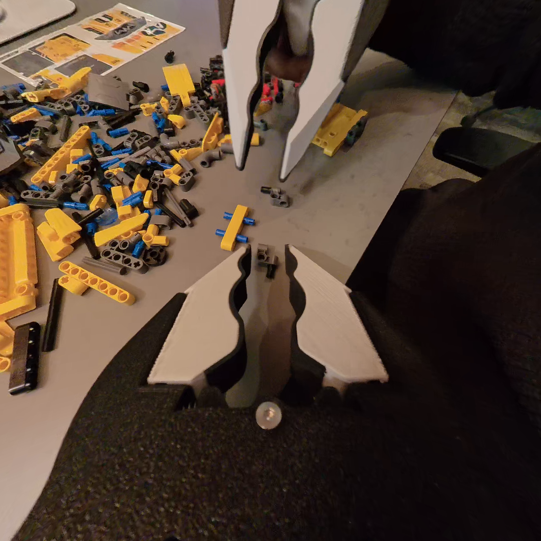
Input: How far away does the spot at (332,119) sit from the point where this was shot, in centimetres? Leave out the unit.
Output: 21.8
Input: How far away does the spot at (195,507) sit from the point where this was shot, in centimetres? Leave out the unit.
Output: 3.9
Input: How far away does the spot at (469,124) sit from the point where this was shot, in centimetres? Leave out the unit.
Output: 134.6
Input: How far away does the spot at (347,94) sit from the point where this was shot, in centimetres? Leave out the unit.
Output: 24.8
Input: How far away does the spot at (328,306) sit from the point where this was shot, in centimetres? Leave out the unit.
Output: 8.8
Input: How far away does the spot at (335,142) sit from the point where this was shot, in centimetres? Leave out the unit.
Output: 20.3
